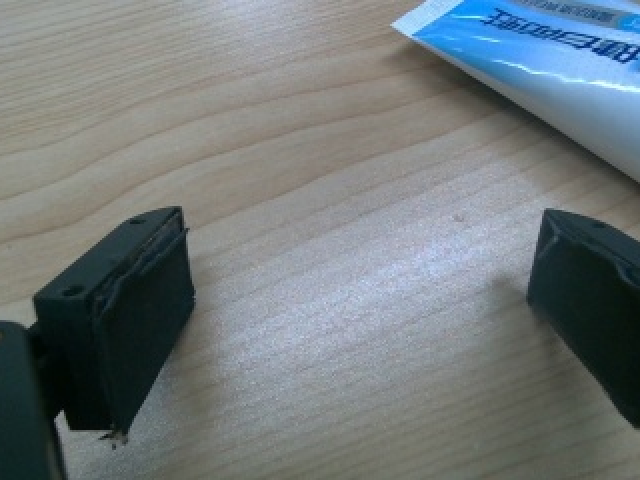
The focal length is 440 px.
> In this image, which is closer: the point at [41, 321] or the point at [477, 231]?
A. the point at [477, 231]
B. the point at [41, 321]
B
> What's the depth of the point at [113, 131] in this frame?
A. 585 millimetres
B. 57 millimetres
C. 124 millimetres
D. 269 millimetres
C
> How far into the scene is the point at [425, 357], counting from the camera?
A. 97 millimetres
B. 150 millimetres
A
> Need depth of the point at [487, 43] from the camera.
A. 34 millimetres
B. 64 millimetres
C. 117 millimetres
C
> Please tell me the depth of the point at [261, 243] as seen from the camera.
A. 50 millimetres
B. 109 millimetres
B
> Tell me how far into the scene the point at [373, 193] sits, measured from the camera.
A. 615 millimetres
B. 115 millimetres
C. 351 millimetres
D. 201 millimetres
B
